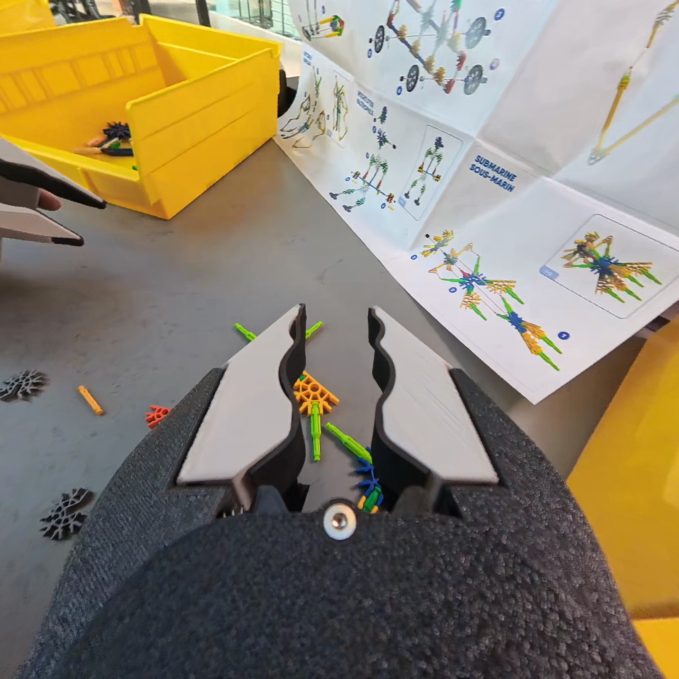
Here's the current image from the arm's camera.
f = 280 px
### So how far away from us is the point at (252, 192) in this picture? Reply in plain English.
The range from the camera to the point at (252, 192) is 0.349 metres.

### closer one? the point at (310, 270) / the point at (285, 321)
Reply in plain English.
Between the point at (310, 270) and the point at (285, 321), the one more in the foreground is the point at (285, 321).

### Are the camera and the point at (139, 184) separated by more than 0.1 metres? True or false?
True.

### Given the point at (233, 11) and the point at (624, 357), return the one farther from the camera. Reply in plain English.
Depth comparison of the point at (233, 11) and the point at (624, 357): the farther is the point at (233, 11).

### Report the depth value at the point at (361, 309). Reply in plain English.
From the viewpoint of this photo, the point at (361, 309) is 0.254 metres away.

### Taking depth into account, what's the distance between the point at (285, 321) and the point at (310, 270)? Reply in plain English.
The estimated distance from the point at (310, 270) to the point at (285, 321) is 0.169 metres.

